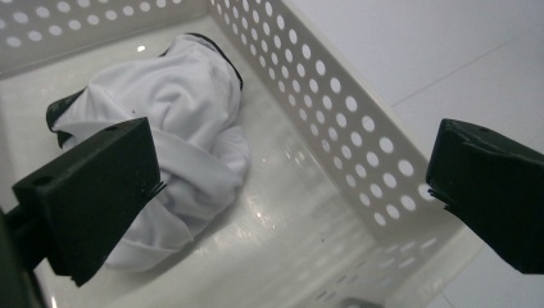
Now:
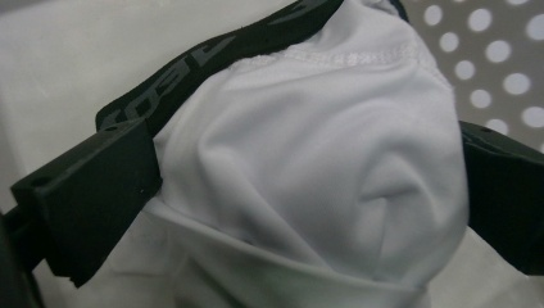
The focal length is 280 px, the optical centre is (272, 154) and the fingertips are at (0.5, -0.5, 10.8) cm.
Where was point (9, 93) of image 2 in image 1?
[10, 112]
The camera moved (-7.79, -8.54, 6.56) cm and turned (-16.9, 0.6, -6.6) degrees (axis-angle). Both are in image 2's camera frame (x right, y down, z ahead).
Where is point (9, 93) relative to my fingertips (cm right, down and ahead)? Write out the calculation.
Same point in image 1: (10, 112)
Lens distortion: small
Without the rotation = (10, 112) rotated by (16.9, -0.6, 6.6) degrees = (-14, -16)
Parallax in y = -16 - 93 = -109 px
Pixels from centre = -16 - 154 = -170 px
Depth = (focal length * move down - pixels from centre * move ahead) / parallax = (280 * (-8.54) - (-170) * 6.56) / (-109) = (-2391.2 - (-1115.2)) / (-109) = -1276 / (-109) = 11.7 cm
Right of the camera = (x - centre x) * depth / focal length = (9 - 272) * 11.7 / 280 = -11.0 cm
Down from the camera = (y - centre y) * depth / focal length = (93 - 154) * 11.7 / 280 = -2.5 cm
Offset = (right, down, depth) - fingertips = (-11.0, -2.5, 11.7) - (0.5, -0.5, 10.8) = (-11.5, -2.0, 0.9) cm
If I closed now, would that point be between the fingertips? no
